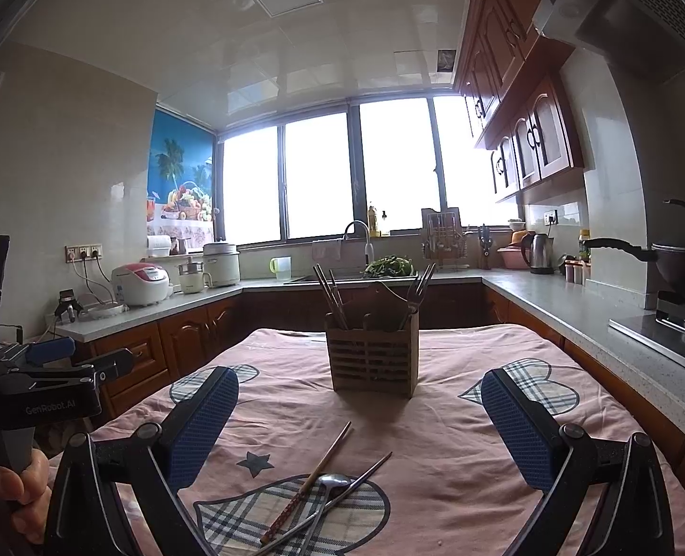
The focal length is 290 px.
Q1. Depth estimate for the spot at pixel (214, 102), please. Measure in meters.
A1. 1.921 meters

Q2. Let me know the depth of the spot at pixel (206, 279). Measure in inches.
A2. 69.5 inches

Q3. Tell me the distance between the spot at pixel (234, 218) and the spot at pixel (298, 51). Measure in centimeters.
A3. 163.4 centimeters

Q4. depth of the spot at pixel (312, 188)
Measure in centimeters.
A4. 241.5 centimeters

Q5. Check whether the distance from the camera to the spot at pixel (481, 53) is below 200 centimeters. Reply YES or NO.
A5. YES

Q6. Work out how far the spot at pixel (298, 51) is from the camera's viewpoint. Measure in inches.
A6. 57.3 inches

